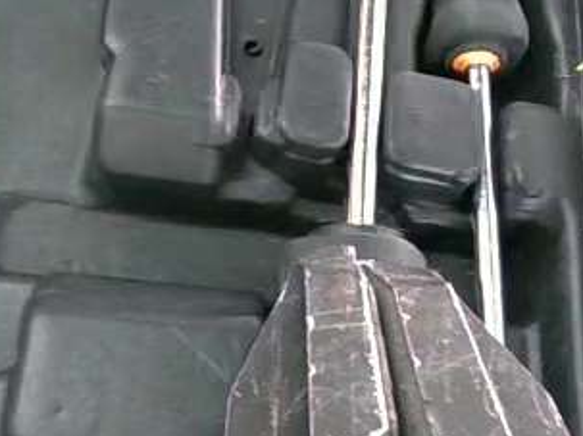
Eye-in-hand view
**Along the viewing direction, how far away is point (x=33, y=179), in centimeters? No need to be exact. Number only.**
14

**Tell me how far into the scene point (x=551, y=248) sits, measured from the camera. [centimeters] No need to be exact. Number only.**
14

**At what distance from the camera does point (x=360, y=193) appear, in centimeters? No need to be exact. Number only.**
13

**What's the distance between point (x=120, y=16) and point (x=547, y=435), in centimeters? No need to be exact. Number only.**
10

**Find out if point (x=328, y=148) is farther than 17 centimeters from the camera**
no

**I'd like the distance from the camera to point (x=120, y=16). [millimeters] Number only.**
131

